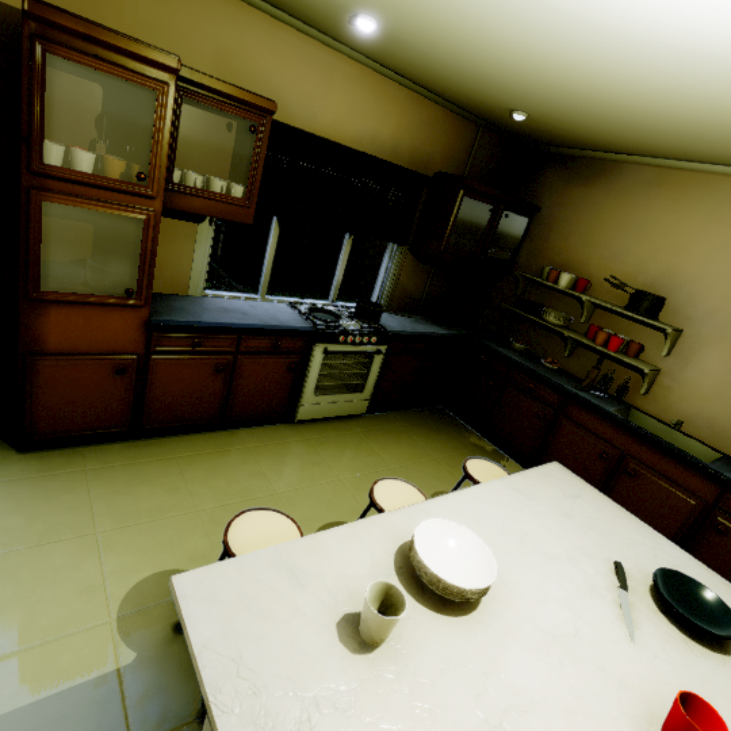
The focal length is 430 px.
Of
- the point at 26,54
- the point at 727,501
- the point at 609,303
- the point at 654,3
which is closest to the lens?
the point at 654,3

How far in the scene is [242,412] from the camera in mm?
3236

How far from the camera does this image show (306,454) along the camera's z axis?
10.7 ft

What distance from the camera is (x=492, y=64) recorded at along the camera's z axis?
2.61 m

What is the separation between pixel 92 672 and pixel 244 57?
3.36 meters

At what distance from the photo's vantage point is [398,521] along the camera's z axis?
5.50 ft

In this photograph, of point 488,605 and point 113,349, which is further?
point 113,349

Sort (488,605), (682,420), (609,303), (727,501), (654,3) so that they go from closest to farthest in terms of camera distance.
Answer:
1. (488,605)
2. (654,3)
3. (727,501)
4. (682,420)
5. (609,303)

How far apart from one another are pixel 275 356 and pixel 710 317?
11.0 ft

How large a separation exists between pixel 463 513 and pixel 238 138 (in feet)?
8.72

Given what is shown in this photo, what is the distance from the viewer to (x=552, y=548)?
180 centimetres

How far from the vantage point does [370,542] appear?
154 centimetres

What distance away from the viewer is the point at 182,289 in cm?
323

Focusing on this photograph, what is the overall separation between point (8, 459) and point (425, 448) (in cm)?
291

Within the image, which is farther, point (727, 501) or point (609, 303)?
point (609, 303)

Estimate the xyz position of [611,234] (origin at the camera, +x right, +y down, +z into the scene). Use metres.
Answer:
(2.22, -1.19, 3.93)

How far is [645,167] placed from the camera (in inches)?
146

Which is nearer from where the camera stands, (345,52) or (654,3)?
(654,3)

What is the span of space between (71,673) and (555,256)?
4603mm

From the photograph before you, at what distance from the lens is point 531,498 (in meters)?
2.09

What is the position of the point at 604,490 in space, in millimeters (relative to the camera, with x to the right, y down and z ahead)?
(1883, 983, 3503)

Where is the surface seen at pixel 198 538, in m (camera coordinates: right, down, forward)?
(-0.89, 0.91, 2.32)

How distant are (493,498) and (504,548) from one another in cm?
31
